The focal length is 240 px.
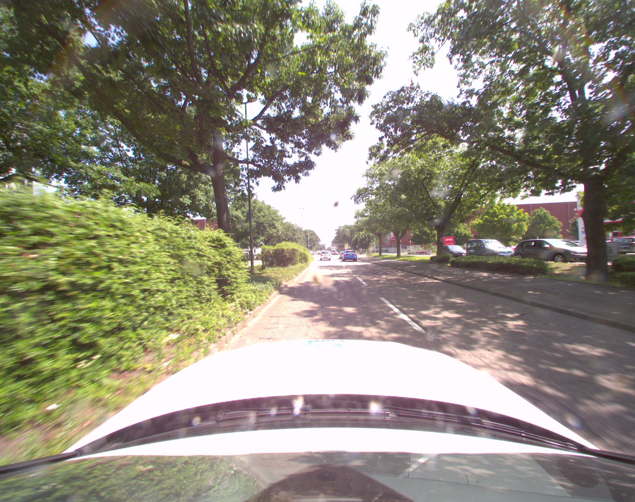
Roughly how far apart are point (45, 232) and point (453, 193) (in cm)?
1938

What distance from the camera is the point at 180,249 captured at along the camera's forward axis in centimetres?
418

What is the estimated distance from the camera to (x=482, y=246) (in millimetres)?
18640

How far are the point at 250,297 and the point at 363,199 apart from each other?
20726 millimetres

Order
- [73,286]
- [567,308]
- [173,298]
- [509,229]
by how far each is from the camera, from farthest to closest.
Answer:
[509,229] > [567,308] > [173,298] > [73,286]

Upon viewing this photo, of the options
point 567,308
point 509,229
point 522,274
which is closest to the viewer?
point 567,308

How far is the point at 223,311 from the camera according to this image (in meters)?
4.35

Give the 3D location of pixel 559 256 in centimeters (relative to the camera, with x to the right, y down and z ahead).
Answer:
(1277, 35, 1276)

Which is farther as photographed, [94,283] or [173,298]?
[173,298]

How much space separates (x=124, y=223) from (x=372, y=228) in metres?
41.1

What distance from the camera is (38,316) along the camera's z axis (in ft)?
6.93

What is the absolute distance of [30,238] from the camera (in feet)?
8.75

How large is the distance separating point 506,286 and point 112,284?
10.2m

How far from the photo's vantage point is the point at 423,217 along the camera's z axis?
20.4 metres

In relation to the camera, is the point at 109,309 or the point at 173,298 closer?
the point at 109,309

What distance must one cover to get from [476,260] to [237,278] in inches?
514

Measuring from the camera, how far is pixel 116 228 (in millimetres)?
2873

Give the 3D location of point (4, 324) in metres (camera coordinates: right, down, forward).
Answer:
(-2.55, 0.59, 1.91)

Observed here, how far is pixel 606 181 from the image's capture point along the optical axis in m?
8.20

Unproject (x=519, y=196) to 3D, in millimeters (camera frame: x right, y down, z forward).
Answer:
(16048, -4230, 19291)

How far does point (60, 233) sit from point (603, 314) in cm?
864

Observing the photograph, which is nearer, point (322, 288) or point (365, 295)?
point (365, 295)

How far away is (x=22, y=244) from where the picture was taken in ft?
7.02
